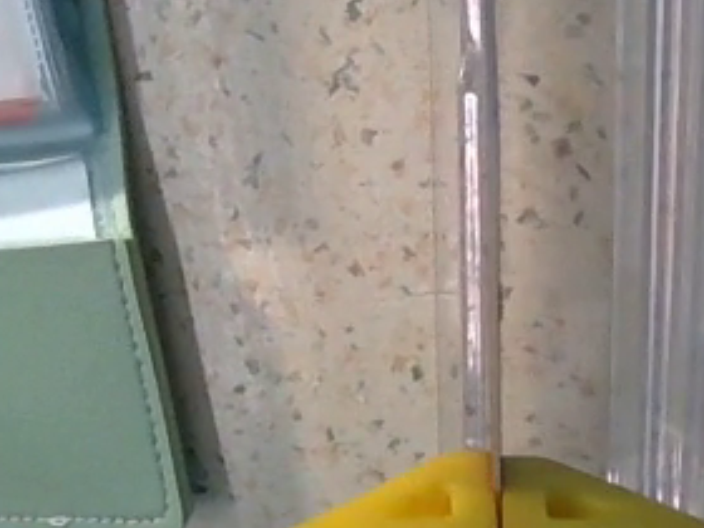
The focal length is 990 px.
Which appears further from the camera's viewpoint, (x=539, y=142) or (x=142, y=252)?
(x=142, y=252)

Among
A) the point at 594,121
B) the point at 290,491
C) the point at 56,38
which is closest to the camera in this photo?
the point at 594,121

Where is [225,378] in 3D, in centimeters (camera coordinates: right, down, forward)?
(-2.3, 2.1, 19.1)

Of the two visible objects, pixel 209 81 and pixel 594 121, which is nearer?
pixel 594 121

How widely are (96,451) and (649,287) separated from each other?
10.9cm

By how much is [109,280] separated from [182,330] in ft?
0.05

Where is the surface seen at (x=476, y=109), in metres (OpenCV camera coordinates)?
(0.019, -0.024, 0.151)

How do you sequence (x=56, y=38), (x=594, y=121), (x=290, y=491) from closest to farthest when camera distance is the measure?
(x=594, y=121) < (x=56, y=38) < (x=290, y=491)

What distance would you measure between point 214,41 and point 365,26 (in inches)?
1.10

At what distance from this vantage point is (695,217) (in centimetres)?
14.6

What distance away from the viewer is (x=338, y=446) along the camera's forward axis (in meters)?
0.19

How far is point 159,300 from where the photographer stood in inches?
7.54

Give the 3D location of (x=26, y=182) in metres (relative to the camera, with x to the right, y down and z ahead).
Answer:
(-0.058, -0.015, 0.186)

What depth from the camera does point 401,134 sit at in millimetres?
163

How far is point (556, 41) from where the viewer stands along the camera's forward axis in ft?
0.48

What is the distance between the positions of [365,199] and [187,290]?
41 millimetres

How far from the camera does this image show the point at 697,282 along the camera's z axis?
150 millimetres

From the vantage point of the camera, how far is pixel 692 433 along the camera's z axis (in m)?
0.16

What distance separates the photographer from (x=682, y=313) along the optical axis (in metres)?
0.15

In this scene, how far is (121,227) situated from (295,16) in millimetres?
50

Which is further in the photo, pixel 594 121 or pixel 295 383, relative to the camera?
pixel 295 383

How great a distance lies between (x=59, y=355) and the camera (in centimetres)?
19.5
